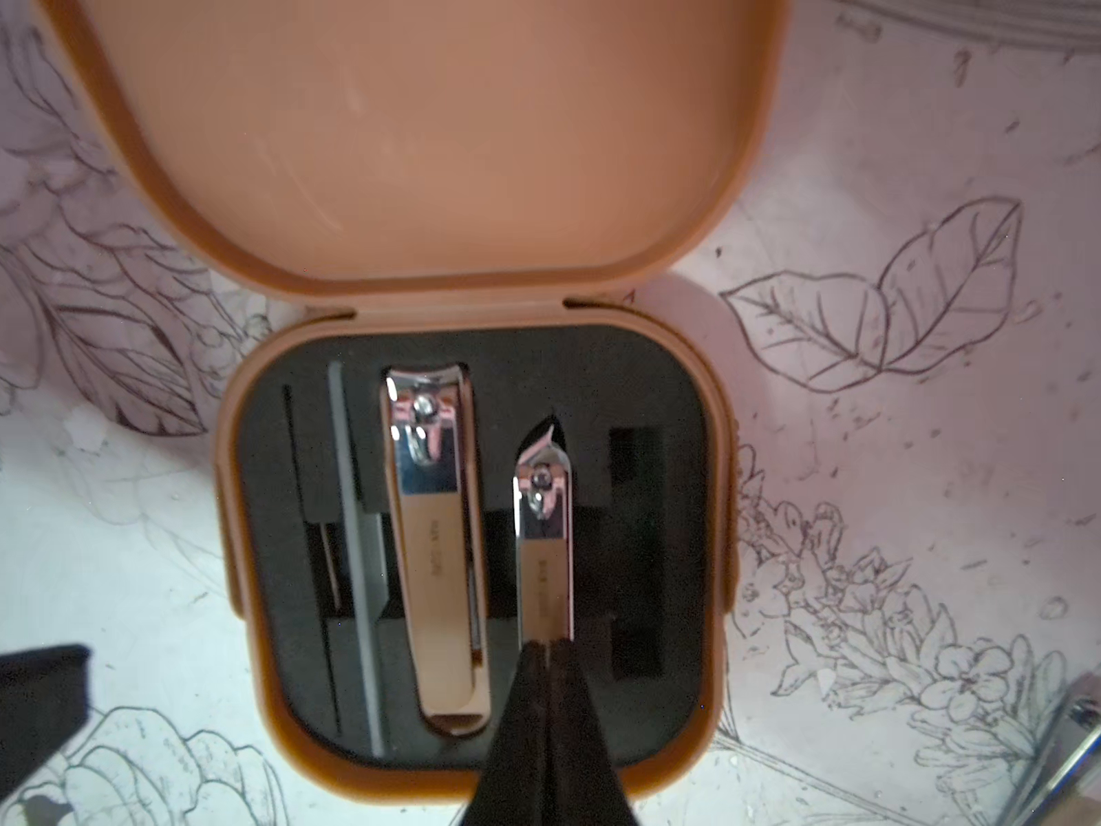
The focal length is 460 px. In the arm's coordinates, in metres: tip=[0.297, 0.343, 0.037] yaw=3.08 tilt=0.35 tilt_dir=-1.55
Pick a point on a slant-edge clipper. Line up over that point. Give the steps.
Slant-edge clipper: at (542, 530)
Where the gripper would land: (552, 600)
Gap right in the image ≈ -0.003 m
Gap up in the image ≈ 0.025 m
Image right, in the arm's axes = (cos(yaw), sin(yaw)) = (cos(3.08), sin(3.08)) = (-0.998, 0.062)
Image up, in the arm's axes = (-sin(yaw), cos(yaw)) = (-0.062, -0.998)
Move = gap right × image right + gap up × image up = -0.003 × (-0.998, 0.062) + 0.025 × (-0.062, -0.998) = (0.001, -0.025) m
Goal = tip + move = (0.297, 0.343) + (0.001, -0.025) = (0.298, 0.318) m
Distance to move = √(0.001² + (-0.025)²) = 0.025 m
Lined up already (within 0.02 m)? 0.025 ≥ 0.02, so no
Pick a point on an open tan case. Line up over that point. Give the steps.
Open tan case: at (226, 500)
Where the gripper would land: (552, 600)
Gap right in the image ≈ -0.069 m
Gap up in the image ≈ 0.031 m
Image right, in the arm's axes = (cos(yaw), sin(yaw)) = (cos(3.08), sin(3.08)) = (-0.998, 0.062)
Image up, in the arm's axes = (-sin(yaw), cos(yaw)) = (-0.062, -0.998)
Move = gap right × image right + gap up × image up = -0.069 × (-0.998, 0.062) + 0.031 × (-0.062, -0.998) = (0.067, -0.035) m
Goal = tip + move = (0.297, 0.343) + (0.067, -0.035) = (0.364, 0.308) m
Distance to move = √(0.067² + (-0.035)²) = 0.076 m
Lined up already (within 0.02 m)? 0.076 ≥ 0.02, so no
